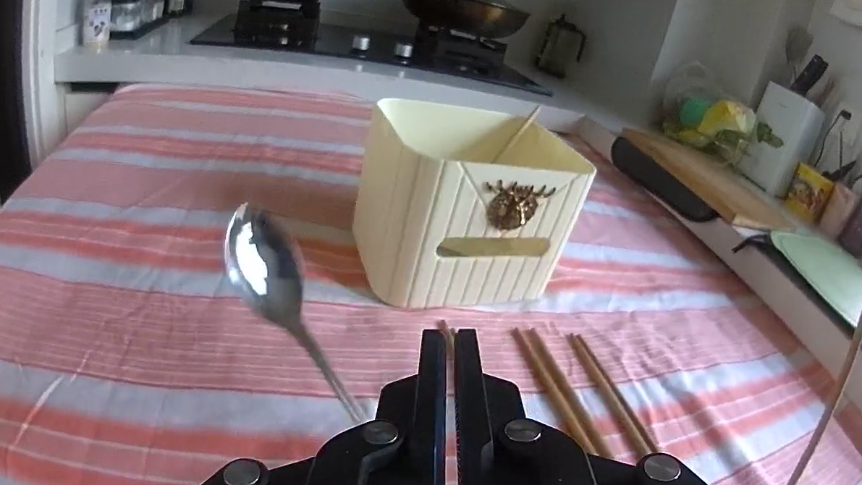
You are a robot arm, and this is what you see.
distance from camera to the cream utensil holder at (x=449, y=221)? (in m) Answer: 0.297 meters
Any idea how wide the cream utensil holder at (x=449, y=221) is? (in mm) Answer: 175 millimeters
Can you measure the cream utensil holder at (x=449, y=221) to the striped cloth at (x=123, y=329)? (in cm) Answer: 23.3 centimeters
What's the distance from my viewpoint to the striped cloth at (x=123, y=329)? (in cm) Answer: 23.2 centimeters
